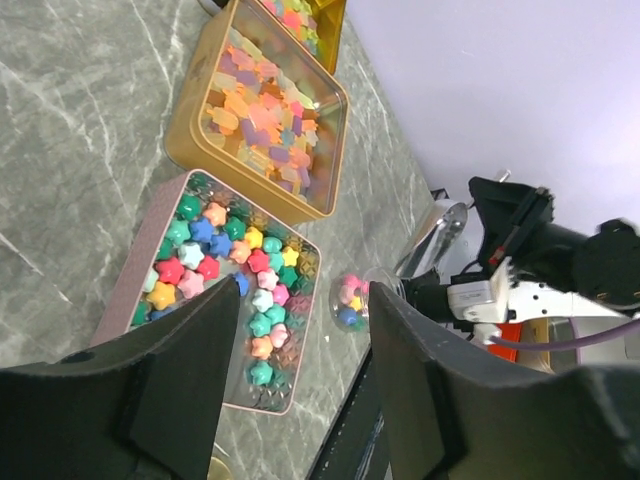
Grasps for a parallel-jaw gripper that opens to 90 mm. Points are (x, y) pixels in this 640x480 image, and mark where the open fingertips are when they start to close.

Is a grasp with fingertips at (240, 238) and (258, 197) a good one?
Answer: No

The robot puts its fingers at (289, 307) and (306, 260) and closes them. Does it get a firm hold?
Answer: No

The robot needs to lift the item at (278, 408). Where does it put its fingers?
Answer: [[138, 211], [174, 230]]

